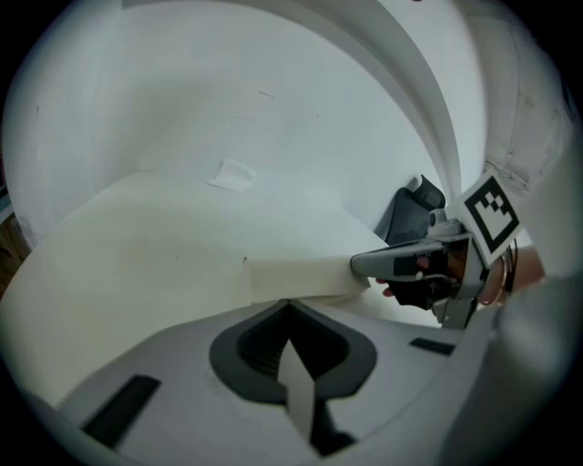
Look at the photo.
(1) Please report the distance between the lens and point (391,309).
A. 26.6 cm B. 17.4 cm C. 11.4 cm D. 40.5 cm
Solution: B
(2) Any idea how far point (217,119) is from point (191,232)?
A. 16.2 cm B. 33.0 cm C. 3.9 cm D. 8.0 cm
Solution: B
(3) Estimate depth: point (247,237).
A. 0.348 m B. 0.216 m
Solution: B
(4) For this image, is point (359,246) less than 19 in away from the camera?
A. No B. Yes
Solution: B
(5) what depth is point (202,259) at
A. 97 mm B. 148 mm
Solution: B
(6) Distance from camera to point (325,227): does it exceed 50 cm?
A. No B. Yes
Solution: A
